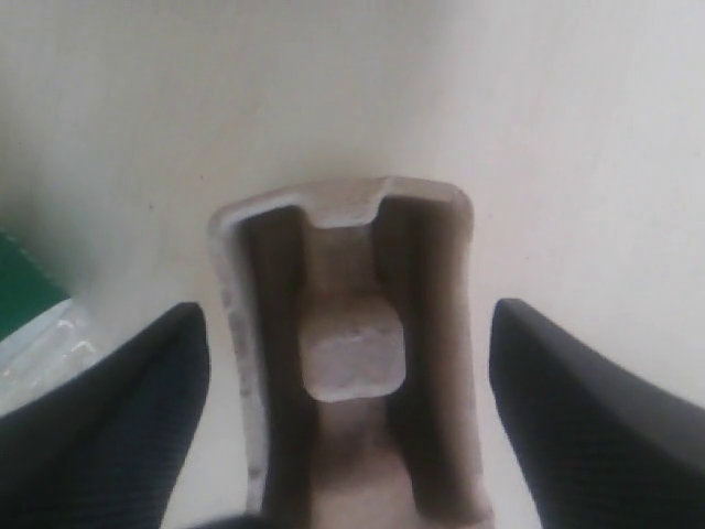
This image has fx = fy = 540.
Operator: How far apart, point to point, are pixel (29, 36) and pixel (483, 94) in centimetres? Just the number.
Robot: 14.1
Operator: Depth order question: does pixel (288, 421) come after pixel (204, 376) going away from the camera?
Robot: yep
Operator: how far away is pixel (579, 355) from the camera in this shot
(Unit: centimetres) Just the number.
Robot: 9.0
